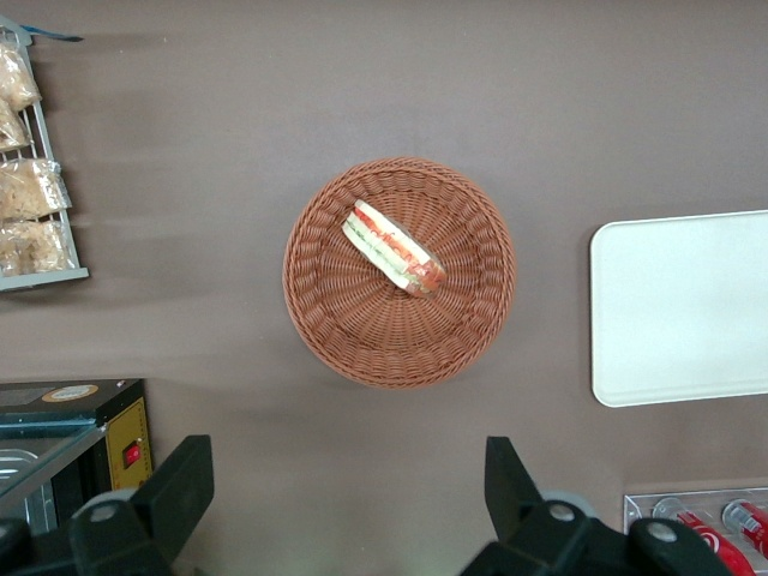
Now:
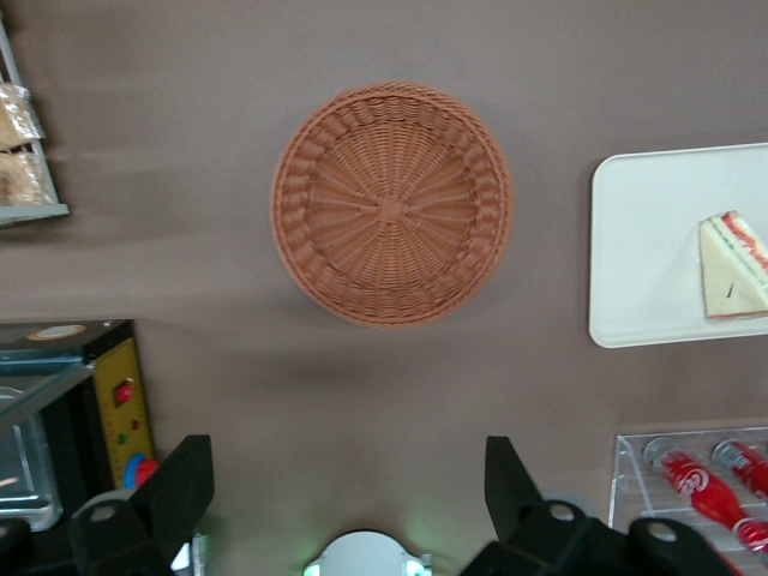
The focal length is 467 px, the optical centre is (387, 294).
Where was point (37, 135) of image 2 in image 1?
[65, 204]
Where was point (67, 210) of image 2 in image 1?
[87, 273]
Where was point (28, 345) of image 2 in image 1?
[42, 406]
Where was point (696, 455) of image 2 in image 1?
[706, 515]
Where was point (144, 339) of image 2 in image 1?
[154, 398]
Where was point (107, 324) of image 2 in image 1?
[120, 384]
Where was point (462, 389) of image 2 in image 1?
[468, 448]
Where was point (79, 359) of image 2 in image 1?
[93, 421]
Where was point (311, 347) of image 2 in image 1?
[319, 406]
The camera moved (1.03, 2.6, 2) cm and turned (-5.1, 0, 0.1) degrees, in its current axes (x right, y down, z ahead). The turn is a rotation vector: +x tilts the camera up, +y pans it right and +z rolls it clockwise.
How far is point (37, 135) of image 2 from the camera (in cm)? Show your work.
Match in image 1: (65, 204)
Lens distortion: small
Corrected for the turn = (65, 204) rotated by (5.1, 0, -0.1) degrees = (58, 161)
Disparity in y = 161 - 135 = 26 px
Pixels from centre = 161 - 294 = -133 px
Depth = (focal length × move down - pixels from centre × move ahead) / disparity = (467 × 2.6 - (-133) × 2) / 26 = (1214.2 - (-266)) / 26 = 1480.2 / 26 = 56.9 cm
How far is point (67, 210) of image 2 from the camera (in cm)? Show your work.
Match in image 1: (87, 273)
Lens distortion: small
Corrected for the turn = (87, 273) rotated by (5.1, 0, -0.1) degrees = (85, 232)
Disparity in y = 232 - 210 = 22 px
Pixels from centre = 232 - 294 = -62 px
Depth = (focal length × move down - pixels from centre × move ahead) / disparity = (467 × 2.6 - (-62) × 2) / 22 = (1214.2 - (-124)) / 22 = 1338.2 / 22 = 60.8 cm
